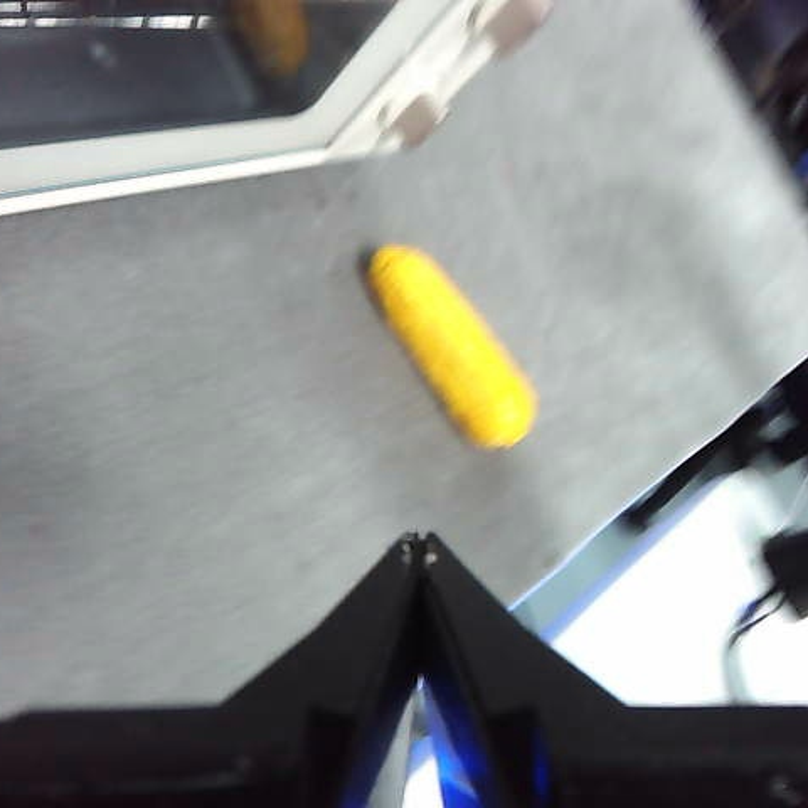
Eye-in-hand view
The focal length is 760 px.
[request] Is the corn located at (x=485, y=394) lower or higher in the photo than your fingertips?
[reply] higher
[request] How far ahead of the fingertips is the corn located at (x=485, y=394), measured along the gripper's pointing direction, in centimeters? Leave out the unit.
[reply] 30.0
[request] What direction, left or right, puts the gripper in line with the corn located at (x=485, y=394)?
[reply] right
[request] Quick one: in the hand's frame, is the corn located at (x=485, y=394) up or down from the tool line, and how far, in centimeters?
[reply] 7.4 down
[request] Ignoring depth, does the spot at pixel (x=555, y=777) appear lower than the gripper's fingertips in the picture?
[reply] yes
